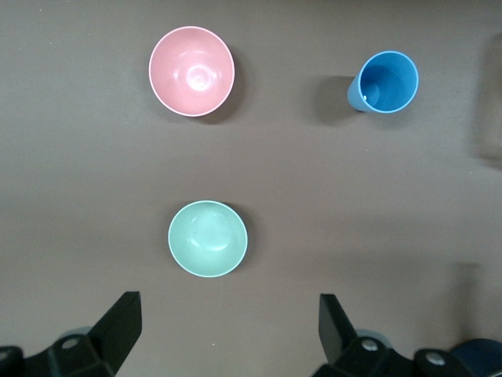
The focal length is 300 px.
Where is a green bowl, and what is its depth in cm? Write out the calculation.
Pixel: (208, 235)
Opposite edges: (168, 238), (247, 238)
Apparent span = 247 − 168 = 79 px
Actual span ≈ 13.7 cm
Distance from the camera = focal length × actual span / apparent span = 300 × 13.7 / 79 = 52.0 cm
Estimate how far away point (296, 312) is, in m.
0.584
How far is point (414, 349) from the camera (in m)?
0.586
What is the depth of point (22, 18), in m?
0.520
